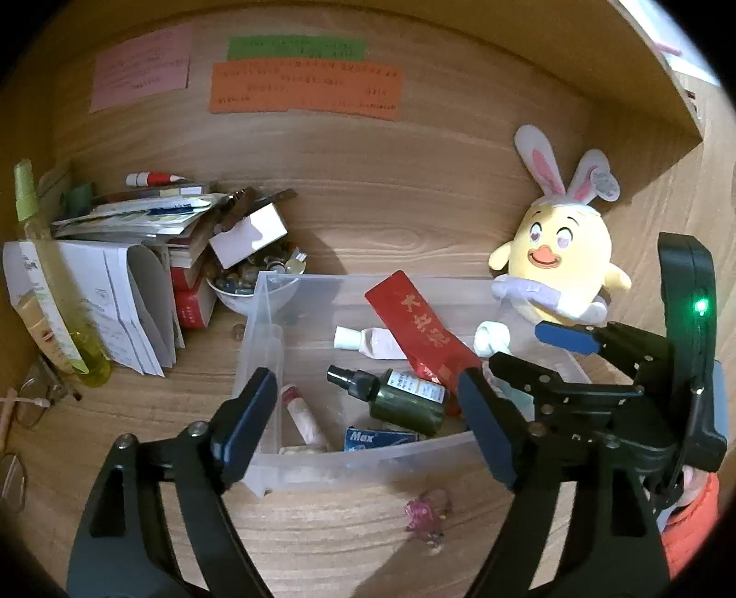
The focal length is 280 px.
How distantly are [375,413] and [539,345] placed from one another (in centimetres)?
17.0

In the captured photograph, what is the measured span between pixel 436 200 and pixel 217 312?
0.303m

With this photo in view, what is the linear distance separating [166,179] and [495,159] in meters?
0.408

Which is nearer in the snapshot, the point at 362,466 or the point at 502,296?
the point at 362,466

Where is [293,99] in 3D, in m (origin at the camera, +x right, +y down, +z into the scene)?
(-0.079, -0.210, 0.239)

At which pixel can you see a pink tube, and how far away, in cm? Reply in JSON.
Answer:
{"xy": [368, 342], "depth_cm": 26.7}

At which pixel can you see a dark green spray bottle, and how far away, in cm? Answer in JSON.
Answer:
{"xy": [391, 398], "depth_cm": 19.1}

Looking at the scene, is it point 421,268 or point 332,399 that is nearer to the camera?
point 332,399

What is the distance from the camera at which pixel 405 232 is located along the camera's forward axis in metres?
0.365

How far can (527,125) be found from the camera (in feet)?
0.926

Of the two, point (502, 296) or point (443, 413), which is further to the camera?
point (502, 296)

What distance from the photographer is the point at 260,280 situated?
0.219 meters

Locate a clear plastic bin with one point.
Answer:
(405, 460)

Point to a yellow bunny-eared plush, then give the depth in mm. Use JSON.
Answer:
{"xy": [559, 262], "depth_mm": 284}

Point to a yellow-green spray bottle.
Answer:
[51,280]

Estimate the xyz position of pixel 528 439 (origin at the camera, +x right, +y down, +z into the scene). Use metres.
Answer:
(0.047, 0.041, 0.065)

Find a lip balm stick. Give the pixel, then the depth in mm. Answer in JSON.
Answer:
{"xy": [304, 416], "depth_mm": 191}

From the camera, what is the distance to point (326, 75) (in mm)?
229

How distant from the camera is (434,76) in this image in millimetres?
246

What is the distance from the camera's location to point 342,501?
0.519 feet

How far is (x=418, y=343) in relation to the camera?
22.8 cm

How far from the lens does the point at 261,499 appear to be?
0.148 metres

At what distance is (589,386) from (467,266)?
0.322 m
